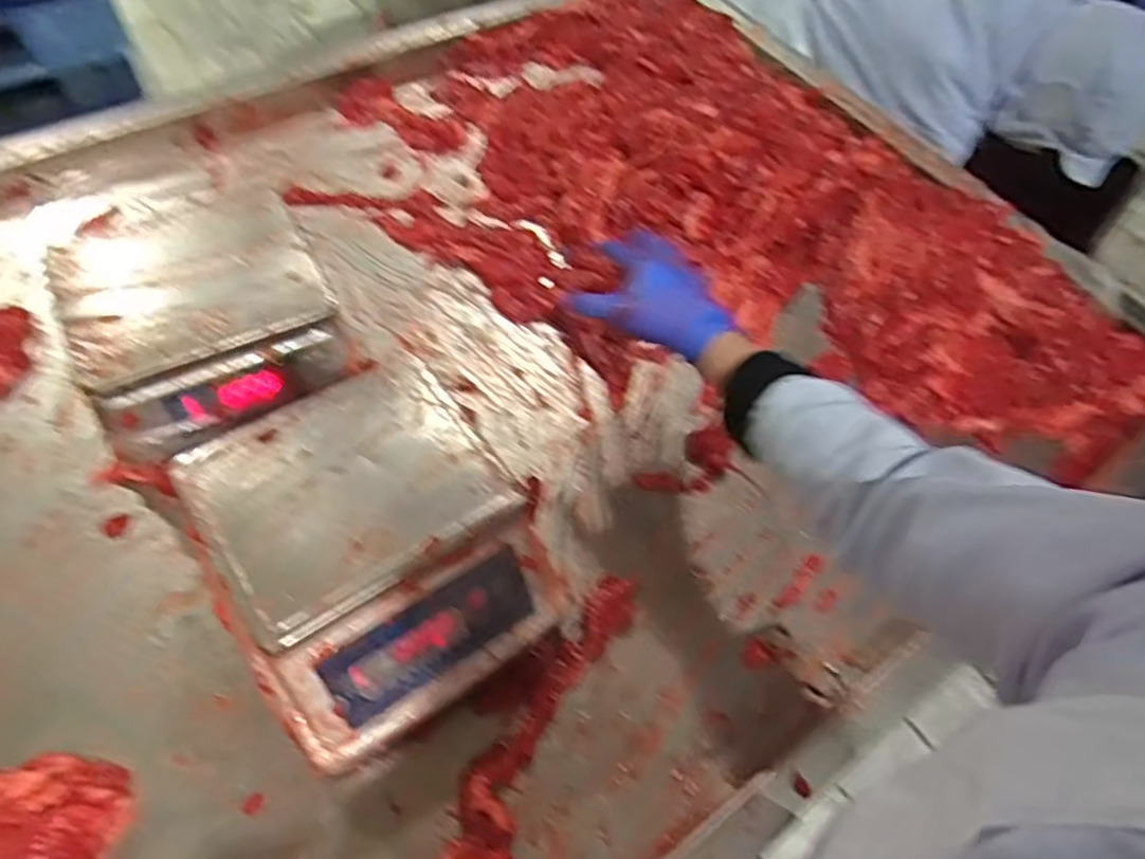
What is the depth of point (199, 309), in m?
0.67
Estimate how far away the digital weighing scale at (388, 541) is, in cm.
57.8
